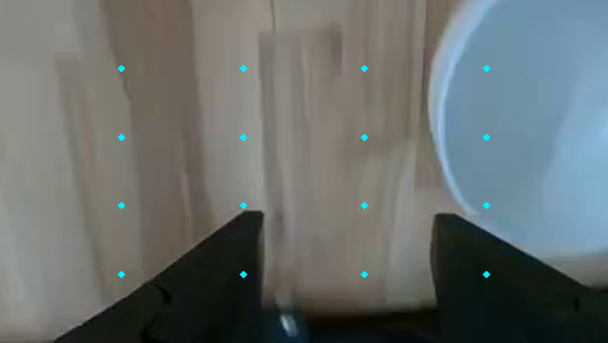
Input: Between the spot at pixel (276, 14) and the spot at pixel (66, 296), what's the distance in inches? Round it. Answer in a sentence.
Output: The real-world distance between the spot at pixel (276, 14) and the spot at pixel (66, 296) is approximately 8 inches.
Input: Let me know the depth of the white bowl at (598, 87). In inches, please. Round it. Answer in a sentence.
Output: From where the picture was taken, the white bowl at (598, 87) is about 12 inches away.
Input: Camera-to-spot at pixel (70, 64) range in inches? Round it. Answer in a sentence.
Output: The spot at pixel (70, 64) is at a depth of 11 inches.
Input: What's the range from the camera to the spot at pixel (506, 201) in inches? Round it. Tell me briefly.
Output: The spot at pixel (506, 201) sits 11 inches from the camera.
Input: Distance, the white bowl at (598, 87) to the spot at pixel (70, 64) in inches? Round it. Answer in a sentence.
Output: In the real scene, the white bowl at (598, 87) and the spot at pixel (70, 64) are separated by 11 inches, point to point.
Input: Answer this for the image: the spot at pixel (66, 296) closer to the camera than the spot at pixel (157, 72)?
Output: no
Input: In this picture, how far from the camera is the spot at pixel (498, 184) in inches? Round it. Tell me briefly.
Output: The spot at pixel (498, 184) sits 11 inches from the camera.
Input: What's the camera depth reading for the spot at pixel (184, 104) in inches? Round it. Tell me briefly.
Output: The spot at pixel (184, 104) sits 11 inches from the camera.
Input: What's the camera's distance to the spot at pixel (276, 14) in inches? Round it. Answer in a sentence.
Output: From the lens, the spot at pixel (276, 14) is about 11 inches away.
